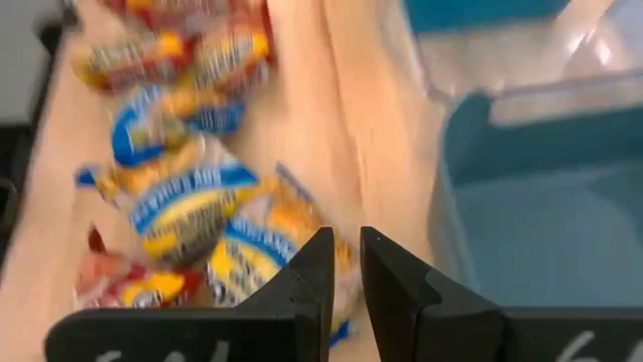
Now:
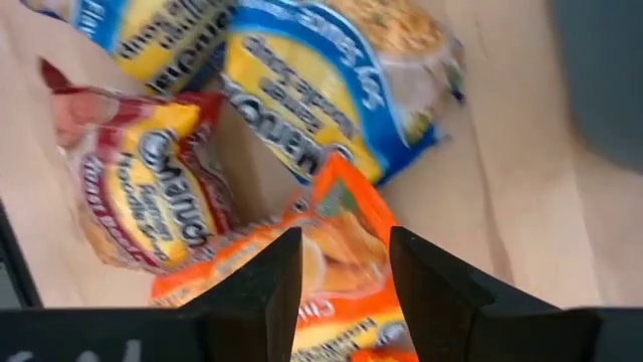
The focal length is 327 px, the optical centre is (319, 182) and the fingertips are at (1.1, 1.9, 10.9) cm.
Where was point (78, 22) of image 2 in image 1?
[130, 215]
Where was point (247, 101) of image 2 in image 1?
[218, 283]
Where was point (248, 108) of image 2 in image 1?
[218, 288]
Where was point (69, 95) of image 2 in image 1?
[100, 254]
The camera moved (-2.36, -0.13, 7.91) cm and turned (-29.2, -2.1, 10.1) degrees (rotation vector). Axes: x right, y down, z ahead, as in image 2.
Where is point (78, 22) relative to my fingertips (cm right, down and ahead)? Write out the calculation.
Same point in image 1: (130, 215)
Lens distortion: small
Without the rotation = (130, 215) rotated by (29.2, 2.1, -10.1) degrees = (130, 77)
Parallax in y = 77 − 22 = 55 px
Pixels from centre = 77 − 182 = -105 px
Depth = (focal length × move down − pixels from centre × move ahead) ÷ parallax = (327 × (-0.13) − (-105) × 7.91) ÷ 55 = (-42.51 − (-830.55)) ÷ 55 = 788.04 ÷ 55 = 14.3 cm
Right of the camera ≈ -10.7 cm
Down from the camera ≈ -7.1 cm
From the fingertips = (right, down, depth) − fingertips = (-10.7, -7.1, 14.3) − (1.1, 1.9, 10.9) = (-11.8, -9.0, 3.4) cm
Between the fingers? no
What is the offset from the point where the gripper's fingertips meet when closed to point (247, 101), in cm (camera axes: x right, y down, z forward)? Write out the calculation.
Same point in image 1: (218, 283)
Lens distortion: small
Without the rotation = (218, 283) rotated by (29.2, 2.1, -10.1) degrees = (238, 128)
Parallax in y = 128 − 101 = 27 px
Pixels from centre = 128 − 182 = -54 px
Depth = (focal length × move down − pixels from centre × move ahead) ÷ parallax = (327 × (-0.13) − (-54) × 7.91) ÷ 27 = (-42.51 − (-427.14)) ÷ 27 = 384.63 ÷ 27 = 14.2 cm
Right of the camera = (x − centre x) × depth ÷ focal length = (247 − 319) × 14.2 ÷ 327 = -3.1 cm
Down from the camera = (y − centre y) × depth ÷ focal length = (101 − 182) × 14.2 ÷ 327 = -3.5 cm
From the fingertips = (right, down, depth) − fingertips = (-3.1, -3.5, 14.2) − (1.1, 1.9, 10.9) = (-4.2, -5.4, 3.3) cm
Between the fingers? no
